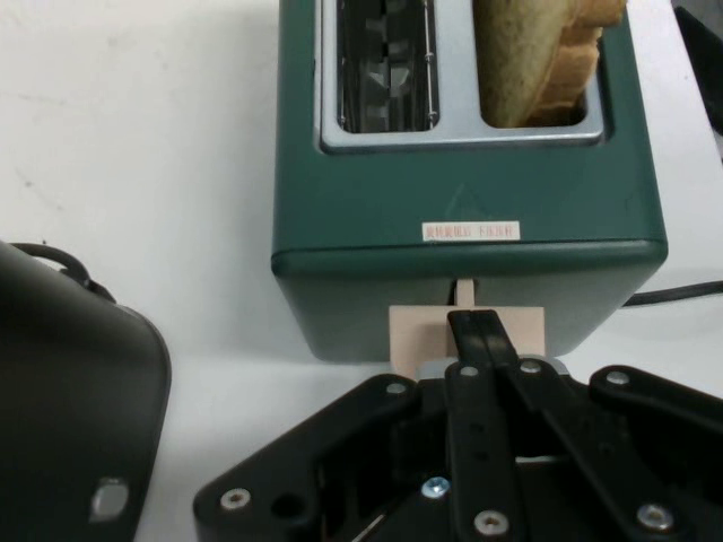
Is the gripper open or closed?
It looks closed.
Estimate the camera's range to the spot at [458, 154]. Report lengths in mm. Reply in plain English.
Roughly 219 mm from the viewpoint.
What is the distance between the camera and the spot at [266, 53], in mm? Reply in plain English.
That's 430 mm.
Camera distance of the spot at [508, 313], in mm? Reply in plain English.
216 mm.
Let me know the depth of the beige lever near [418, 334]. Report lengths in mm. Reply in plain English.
About 216 mm.
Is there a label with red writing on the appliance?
Yes, there is a small pale label with red writing on it.
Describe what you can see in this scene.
A green two-slot toaster sits on a white surface, with bread in its right slot and the left slot empty. A black gripper reaches in from the bottom of the view, at the beige lever on the toaster's front. Part of a dark object with a rounded corner is visible on the left.
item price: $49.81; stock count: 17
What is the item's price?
The item's price is $49.81.
